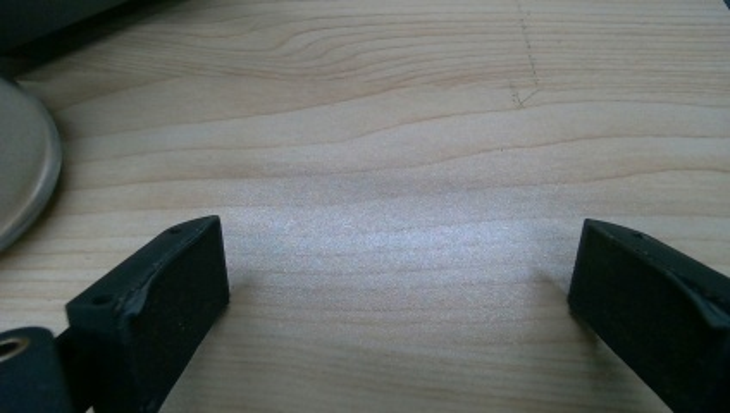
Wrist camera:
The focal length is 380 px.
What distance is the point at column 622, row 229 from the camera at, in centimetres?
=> Maybe 4.4 centimetres.
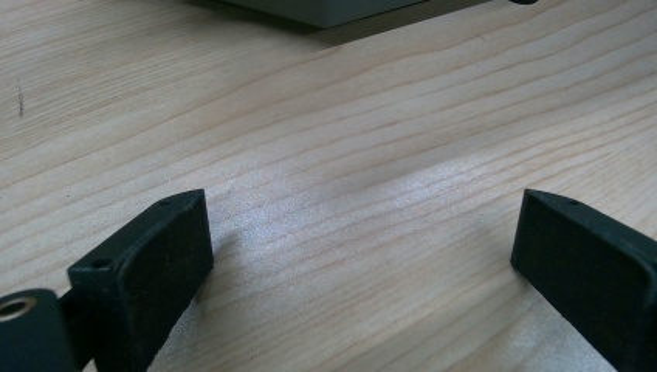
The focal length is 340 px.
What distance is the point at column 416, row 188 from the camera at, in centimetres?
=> Maybe 14.2 centimetres.
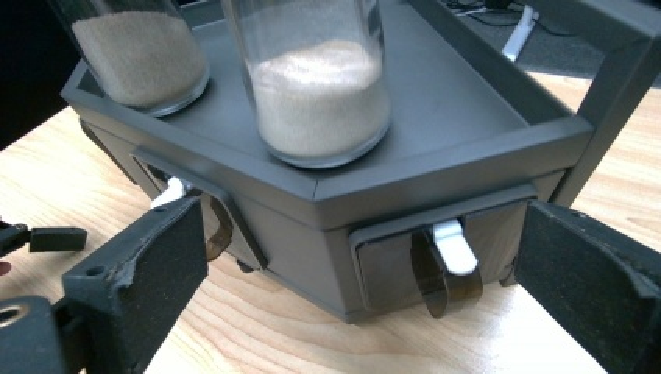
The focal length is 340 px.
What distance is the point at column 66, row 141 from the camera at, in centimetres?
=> Maybe 44.1 centimetres.
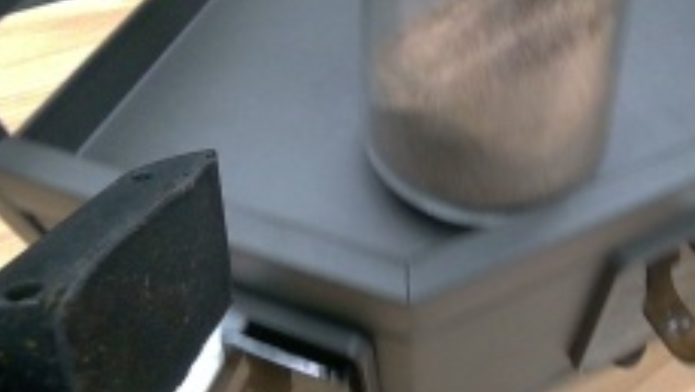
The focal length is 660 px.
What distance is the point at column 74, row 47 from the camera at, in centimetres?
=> Maybe 42.8 centimetres.
